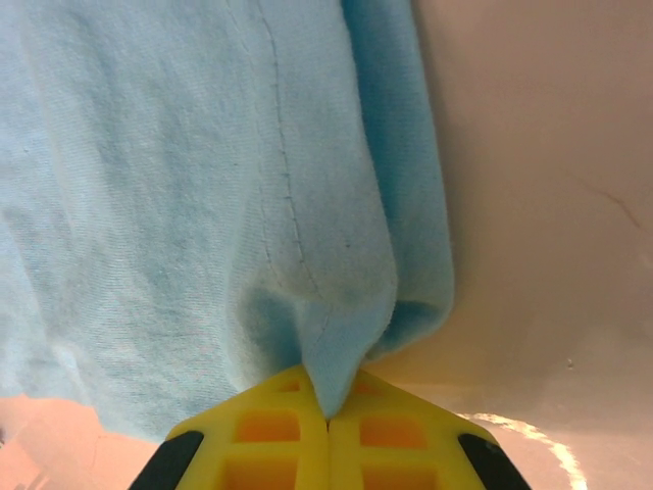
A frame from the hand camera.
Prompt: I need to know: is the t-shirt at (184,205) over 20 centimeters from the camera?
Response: No.

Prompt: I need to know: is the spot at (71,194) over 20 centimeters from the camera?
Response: No.

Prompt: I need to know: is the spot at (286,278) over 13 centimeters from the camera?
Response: No.

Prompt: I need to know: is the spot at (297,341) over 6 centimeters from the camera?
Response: Yes.

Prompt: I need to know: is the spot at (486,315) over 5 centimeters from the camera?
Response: Yes.

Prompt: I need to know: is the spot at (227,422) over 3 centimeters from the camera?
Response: Yes.

